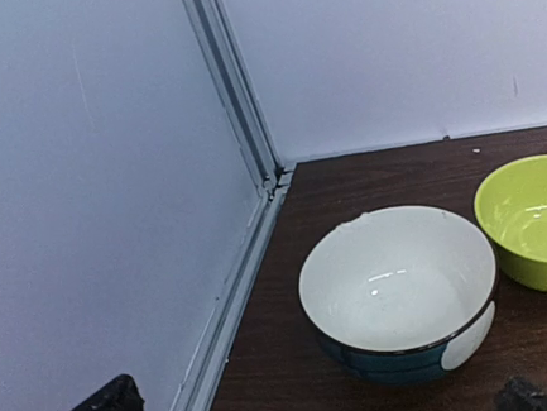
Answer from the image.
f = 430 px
From where this photo was taken, how far away is pixel 455,22? Round it.
=> Approx. 39 centimeters.
From where this photo was taken, how far away is pixel 70,254? Round it.
=> Approx. 25 centimeters.
From where this photo was taken, how far away is pixel 224,53? Round it.
=> Approx. 45 centimeters.
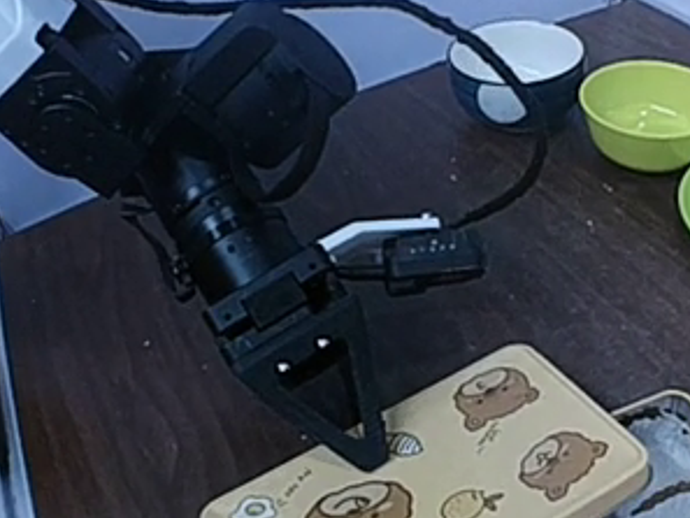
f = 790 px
From where this photo was taken, how far away is pixel 444,40? Round it.
=> Approx. 81 centimeters.
From where this photo was taken, how far away is pixel 665,337? Round it.
=> Approx. 45 centimeters.
From where this photo was taken, how far away is pixel 679,29? Round it.
=> Approx. 73 centimeters.
